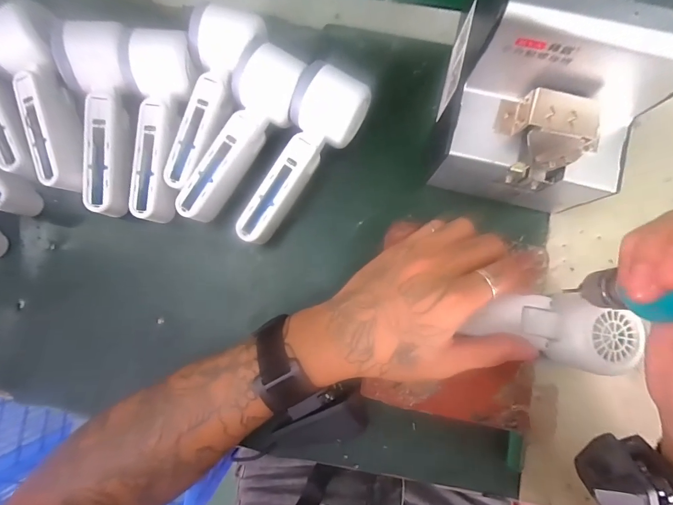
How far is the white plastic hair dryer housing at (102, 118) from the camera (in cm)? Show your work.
Edges: (86, 20), (117, 217)
Physical size: about 17.3 cm
Size in pixels = sqrt((117 - 86)^2 + (217 - 20)^2) = 199 px
Focal length: about 350 px
Depth = focal length * physical size / size in pixels = 350 * 17.3 / 199 = 30.4 cm
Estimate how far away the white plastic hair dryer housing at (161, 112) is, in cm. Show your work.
Edges: (161, 30), (161, 222)
Physical size: about 16.7 cm
Size in pixels = 222 - 30 = 192 px
Depth = focal length * physical size / size in pixels = 350 * 16.7 / 192 = 30.4 cm
